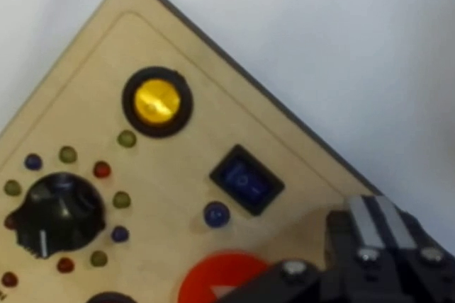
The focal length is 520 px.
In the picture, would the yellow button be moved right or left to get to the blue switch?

Right.

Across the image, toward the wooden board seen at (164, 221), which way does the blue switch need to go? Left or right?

Left.

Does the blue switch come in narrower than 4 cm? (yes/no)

Yes.

